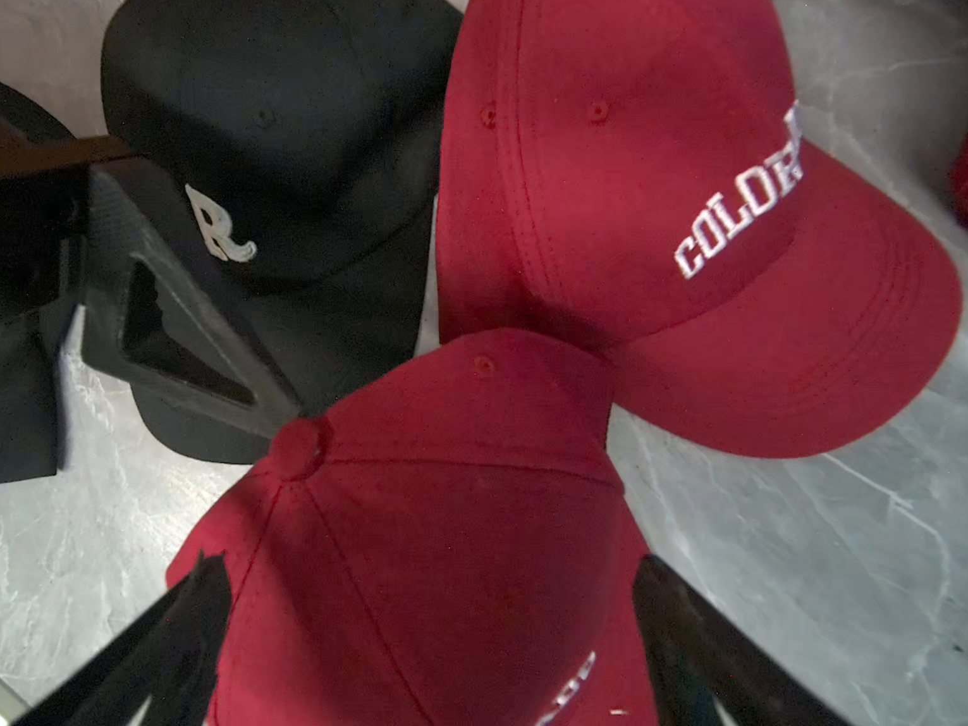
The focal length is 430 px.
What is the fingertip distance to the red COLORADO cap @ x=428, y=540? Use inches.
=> 0.4
